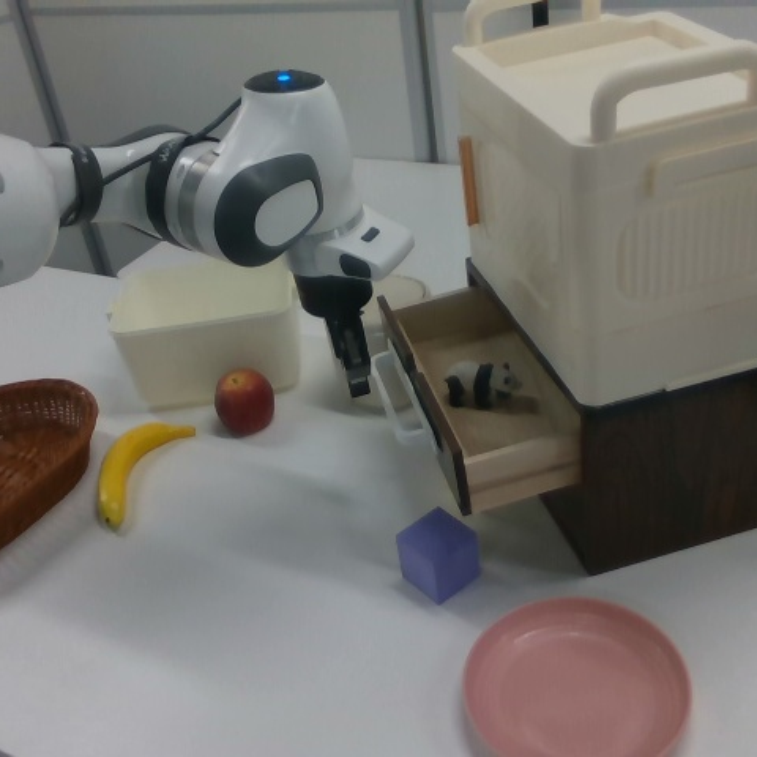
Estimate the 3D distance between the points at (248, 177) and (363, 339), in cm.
26.0
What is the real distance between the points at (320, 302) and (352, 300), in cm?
3.1
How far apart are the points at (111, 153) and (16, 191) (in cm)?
20.9
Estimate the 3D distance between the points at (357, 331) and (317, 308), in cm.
4.6
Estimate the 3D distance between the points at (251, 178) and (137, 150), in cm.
12.2
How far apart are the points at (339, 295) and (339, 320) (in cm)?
2.9
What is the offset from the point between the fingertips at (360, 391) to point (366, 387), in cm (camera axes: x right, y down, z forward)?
0.8, -0.5, -1.9
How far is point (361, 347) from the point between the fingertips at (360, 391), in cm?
7.3
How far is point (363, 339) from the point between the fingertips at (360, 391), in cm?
8.3
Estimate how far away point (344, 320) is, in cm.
93.9
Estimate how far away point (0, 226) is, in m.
0.602
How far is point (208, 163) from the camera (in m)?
0.784
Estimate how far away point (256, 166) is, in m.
0.778
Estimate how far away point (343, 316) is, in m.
0.935
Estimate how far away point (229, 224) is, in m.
0.772
